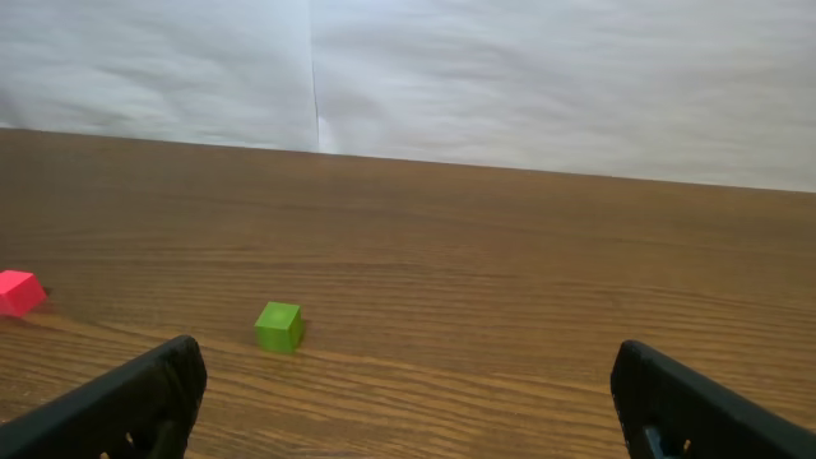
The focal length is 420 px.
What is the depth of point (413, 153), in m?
0.640
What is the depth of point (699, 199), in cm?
54.8
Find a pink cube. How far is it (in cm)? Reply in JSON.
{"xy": [19, 292], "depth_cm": 34.3}
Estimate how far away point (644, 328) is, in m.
0.348
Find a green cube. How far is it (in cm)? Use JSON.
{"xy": [278, 327], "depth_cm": 30.3}
